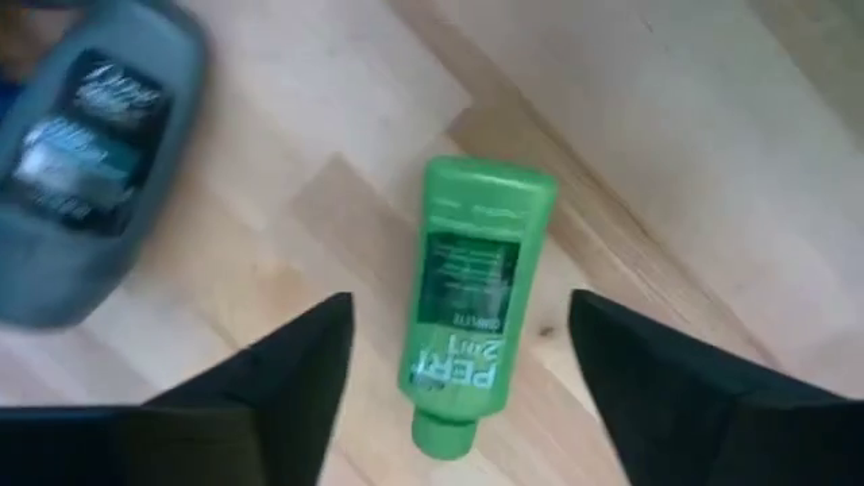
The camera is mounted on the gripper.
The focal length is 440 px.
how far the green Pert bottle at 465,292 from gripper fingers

approximately 7 millimetres

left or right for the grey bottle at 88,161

left

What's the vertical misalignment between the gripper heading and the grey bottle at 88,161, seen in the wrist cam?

up by 34 millimetres

